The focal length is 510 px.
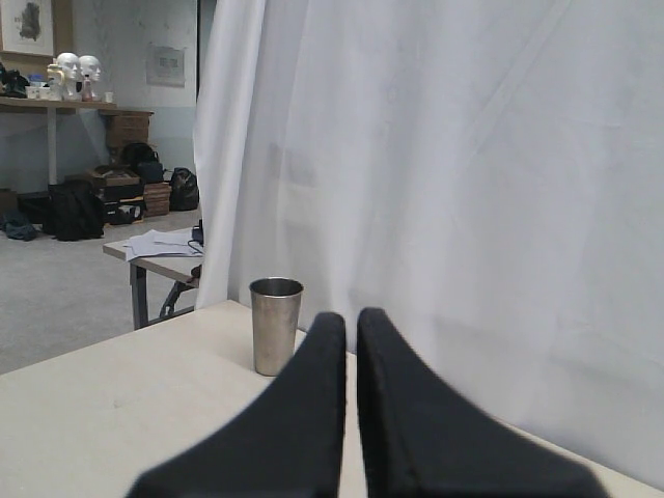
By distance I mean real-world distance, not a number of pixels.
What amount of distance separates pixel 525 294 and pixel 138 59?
4.316 m

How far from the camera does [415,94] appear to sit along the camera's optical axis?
0.800 metres

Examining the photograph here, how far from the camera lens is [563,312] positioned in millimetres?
706

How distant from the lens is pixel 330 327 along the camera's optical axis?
0.104 metres

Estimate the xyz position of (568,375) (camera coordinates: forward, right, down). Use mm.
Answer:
(715, 329, 206)

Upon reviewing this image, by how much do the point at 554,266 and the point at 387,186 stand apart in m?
0.284

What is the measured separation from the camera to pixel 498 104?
0.725m

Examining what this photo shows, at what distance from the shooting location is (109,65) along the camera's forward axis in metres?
4.159

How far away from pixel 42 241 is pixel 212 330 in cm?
330.4

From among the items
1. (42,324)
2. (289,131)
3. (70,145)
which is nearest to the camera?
(289,131)

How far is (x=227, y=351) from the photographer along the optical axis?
91.2 centimetres

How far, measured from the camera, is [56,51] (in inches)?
151.16

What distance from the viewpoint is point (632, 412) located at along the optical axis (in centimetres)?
66.9

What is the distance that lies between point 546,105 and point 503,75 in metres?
0.074

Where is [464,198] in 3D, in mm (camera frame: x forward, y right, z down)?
(772, 201, -42)

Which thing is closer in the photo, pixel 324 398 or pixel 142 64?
pixel 324 398

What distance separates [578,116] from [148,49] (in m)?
4.357

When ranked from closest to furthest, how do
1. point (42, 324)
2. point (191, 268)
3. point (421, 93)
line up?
1. point (421, 93)
2. point (191, 268)
3. point (42, 324)

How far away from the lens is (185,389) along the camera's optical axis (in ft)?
2.581

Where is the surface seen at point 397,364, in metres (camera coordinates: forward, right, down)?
(0.088, 0.011, 0.024)

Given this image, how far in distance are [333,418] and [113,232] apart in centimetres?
428.0

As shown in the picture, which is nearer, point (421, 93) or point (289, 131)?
point (421, 93)

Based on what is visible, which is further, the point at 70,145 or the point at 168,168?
the point at 168,168
